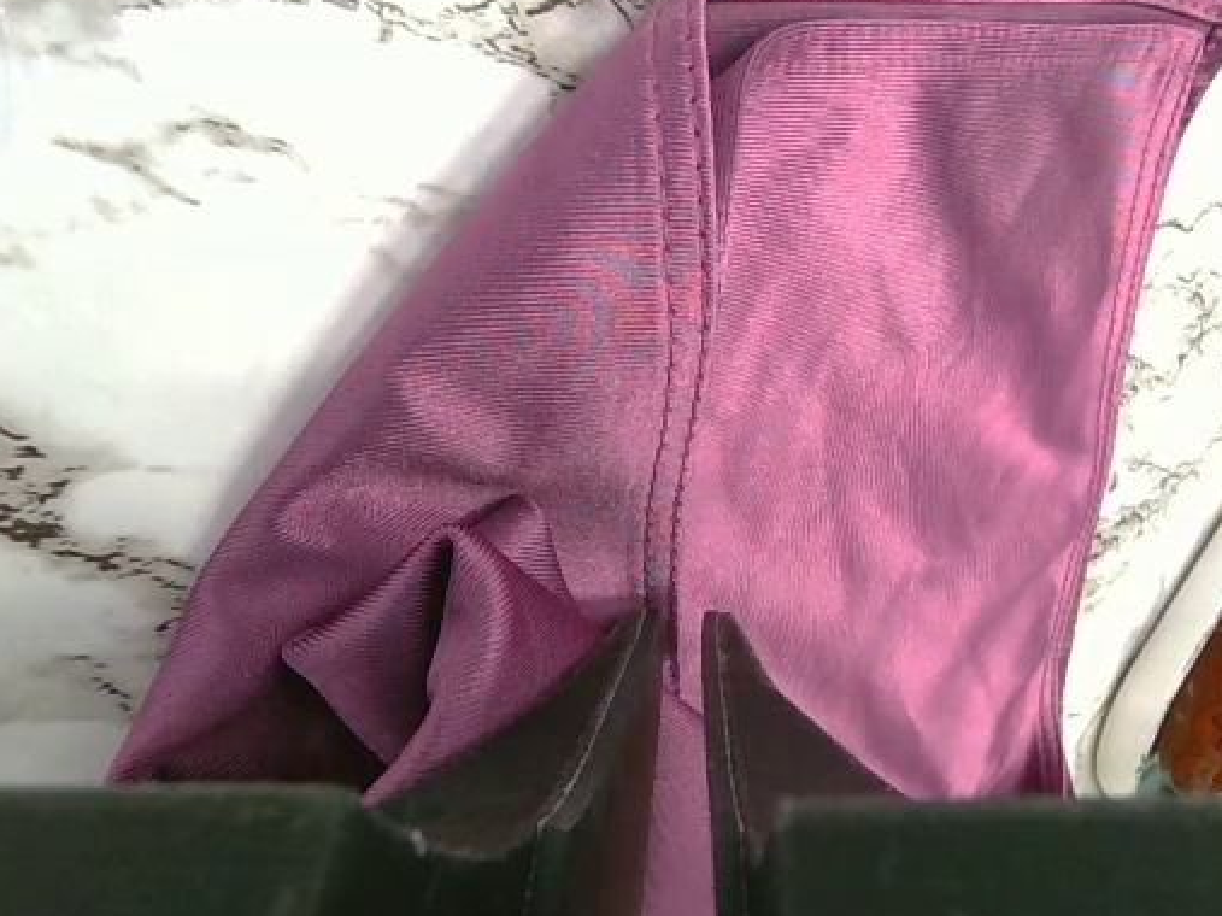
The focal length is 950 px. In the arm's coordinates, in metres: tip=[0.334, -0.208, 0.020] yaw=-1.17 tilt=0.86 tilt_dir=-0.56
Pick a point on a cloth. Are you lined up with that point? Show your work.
Cloth: at (767, 353)
Spot straight below the gripper: (653, 620)
Error right in the image: about 0.025 m
Error up in the image: about 0.039 m
Image right, in the arm's axes = (cos(yaw), sin(yaw)) = (cos(-1.17), sin(-1.17)) = (0.390, -0.921)
Image up, in the arm's axes = (-sin(yaw), cos(yaw)) = (0.921, 0.390)
Move = error right * image right + error up * image up = 0.025 * (0.390, -0.921) + 0.039 * (0.921, 0.390) = (0.046, -0.008) m
Goal = tip + move = (0.334, -0.208) + (0.046, -0.008) = (0.380, -0.216) m
Distance to move = sqrt(0.046^2 + (-0.008)^2) = 0.047 m
Lined up (within 0.02 m)? 0.047 >= 0.02, so no
